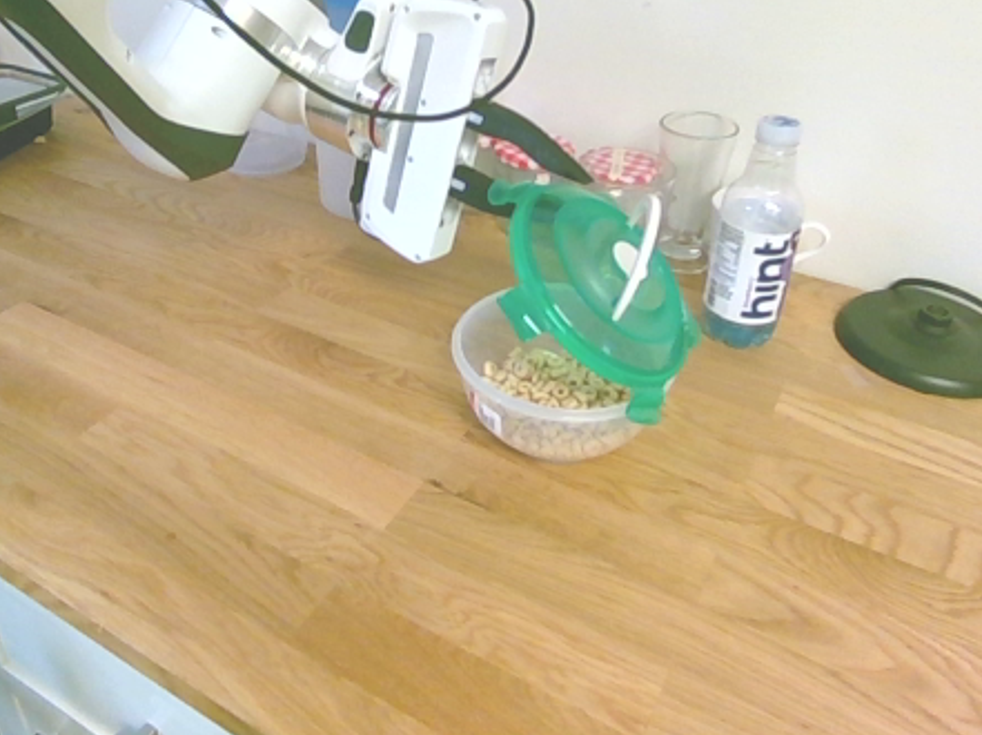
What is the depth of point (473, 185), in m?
0.636
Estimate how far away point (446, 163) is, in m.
0.638
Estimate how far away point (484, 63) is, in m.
0.632
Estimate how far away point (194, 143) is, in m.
0.599
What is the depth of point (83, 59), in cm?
49.6
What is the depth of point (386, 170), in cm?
67.3
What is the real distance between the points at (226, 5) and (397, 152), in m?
0.163
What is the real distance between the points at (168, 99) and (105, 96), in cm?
5.5
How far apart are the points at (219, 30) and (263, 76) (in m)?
0.046
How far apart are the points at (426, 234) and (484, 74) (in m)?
0.128
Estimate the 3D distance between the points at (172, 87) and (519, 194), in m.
0.250
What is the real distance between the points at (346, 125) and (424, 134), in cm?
6.0
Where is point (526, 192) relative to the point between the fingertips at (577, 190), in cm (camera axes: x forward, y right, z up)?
1.1, -3.4, -0.1
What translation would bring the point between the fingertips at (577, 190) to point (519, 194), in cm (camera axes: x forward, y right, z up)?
1.4, -3.9, -0.2
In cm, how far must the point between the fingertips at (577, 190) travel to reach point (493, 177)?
6.3
